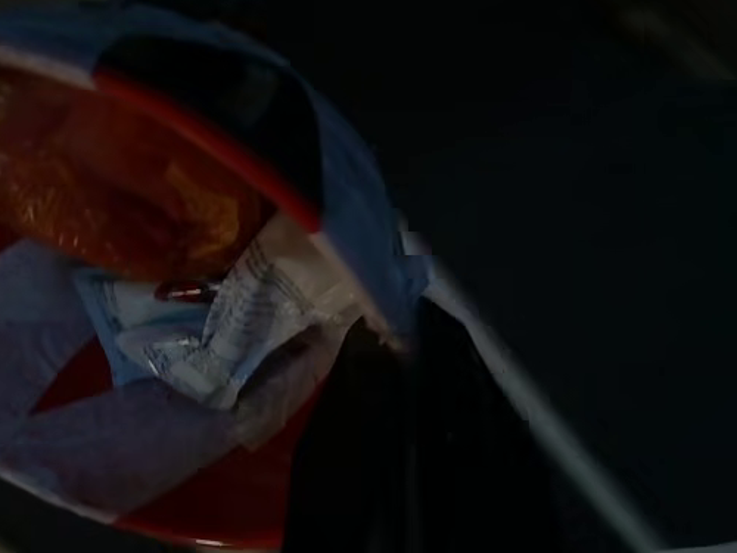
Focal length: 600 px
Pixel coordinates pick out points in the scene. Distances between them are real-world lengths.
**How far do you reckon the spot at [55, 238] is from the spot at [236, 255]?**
39mm

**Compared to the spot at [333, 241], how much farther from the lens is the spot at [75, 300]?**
71mm

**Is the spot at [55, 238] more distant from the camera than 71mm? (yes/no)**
yes

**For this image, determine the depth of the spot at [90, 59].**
63mm

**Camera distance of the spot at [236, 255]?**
129mm

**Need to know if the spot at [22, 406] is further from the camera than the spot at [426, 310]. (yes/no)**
yes

